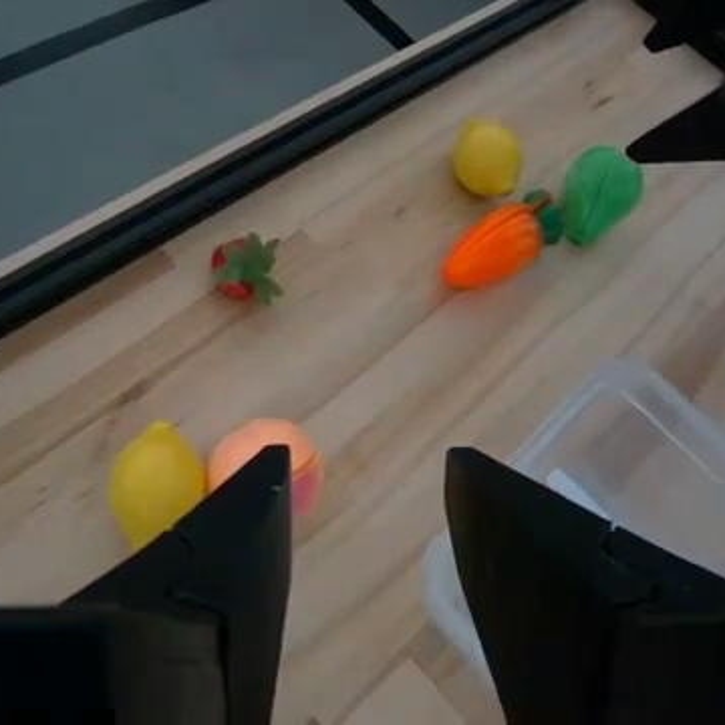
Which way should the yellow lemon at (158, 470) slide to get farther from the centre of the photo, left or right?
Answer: left
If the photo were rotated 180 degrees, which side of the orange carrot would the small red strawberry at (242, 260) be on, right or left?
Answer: right
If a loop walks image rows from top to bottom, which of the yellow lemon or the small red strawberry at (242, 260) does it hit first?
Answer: the small red strawberry
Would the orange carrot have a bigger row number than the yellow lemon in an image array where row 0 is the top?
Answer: no
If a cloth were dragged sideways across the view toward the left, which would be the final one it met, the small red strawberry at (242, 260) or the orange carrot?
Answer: the small red strawberry
